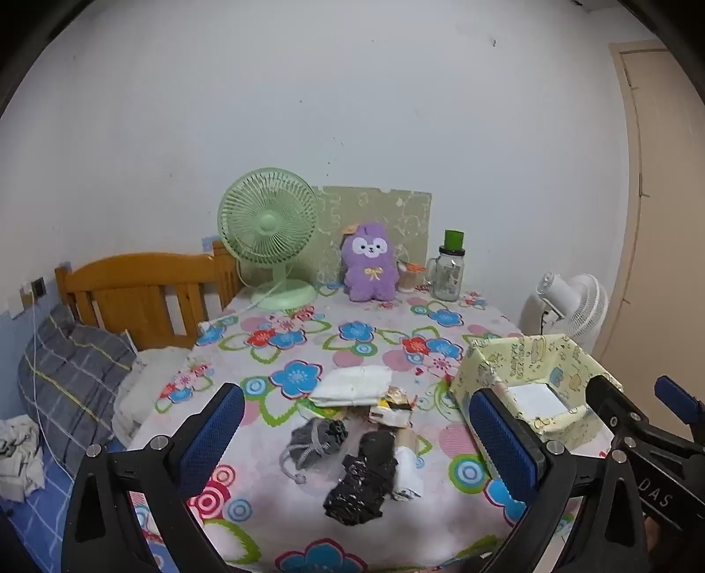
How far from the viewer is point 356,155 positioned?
674 millimetres

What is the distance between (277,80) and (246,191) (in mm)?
422

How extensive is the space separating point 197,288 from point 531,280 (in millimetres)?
1166

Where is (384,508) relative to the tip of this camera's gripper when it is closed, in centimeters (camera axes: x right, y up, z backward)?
(2.9, -16.5, -8.6)

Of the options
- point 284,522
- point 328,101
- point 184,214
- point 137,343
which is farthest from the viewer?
point 137,343

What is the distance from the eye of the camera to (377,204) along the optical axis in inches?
29.06

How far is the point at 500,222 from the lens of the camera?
2.554 ft

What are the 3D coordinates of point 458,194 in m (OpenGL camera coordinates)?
(0.316, 0.349, -0.736)

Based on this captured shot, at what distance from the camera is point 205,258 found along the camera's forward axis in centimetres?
70.5

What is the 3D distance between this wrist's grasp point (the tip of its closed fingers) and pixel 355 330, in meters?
0.424

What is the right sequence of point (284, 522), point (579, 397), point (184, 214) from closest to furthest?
point (284, 522), point (579, 397), point (184, 214)

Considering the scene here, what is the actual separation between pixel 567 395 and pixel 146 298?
1144 millimetres

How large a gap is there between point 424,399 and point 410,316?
0.906 ft

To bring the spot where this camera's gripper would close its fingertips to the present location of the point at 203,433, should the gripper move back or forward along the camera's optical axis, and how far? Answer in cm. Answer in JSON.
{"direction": "back", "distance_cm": 6.0}

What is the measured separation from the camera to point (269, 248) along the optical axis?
0.541 meters

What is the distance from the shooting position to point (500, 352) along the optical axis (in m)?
0.333

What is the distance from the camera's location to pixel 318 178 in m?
0.692

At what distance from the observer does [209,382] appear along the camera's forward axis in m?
0.374

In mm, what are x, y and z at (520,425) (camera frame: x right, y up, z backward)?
(57, -41, -75)

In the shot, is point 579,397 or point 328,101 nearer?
point 579,397

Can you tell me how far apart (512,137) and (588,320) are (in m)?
0.642

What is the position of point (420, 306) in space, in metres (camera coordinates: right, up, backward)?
(0.164, 0.004, -0.676)

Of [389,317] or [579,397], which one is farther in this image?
[389,317]

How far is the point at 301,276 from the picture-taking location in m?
0.805

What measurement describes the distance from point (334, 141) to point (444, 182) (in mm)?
345

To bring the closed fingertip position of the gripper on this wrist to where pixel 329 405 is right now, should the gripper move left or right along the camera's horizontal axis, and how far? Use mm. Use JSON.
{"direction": "left", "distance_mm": 31}

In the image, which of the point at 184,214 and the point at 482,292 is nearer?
the point at 184,214
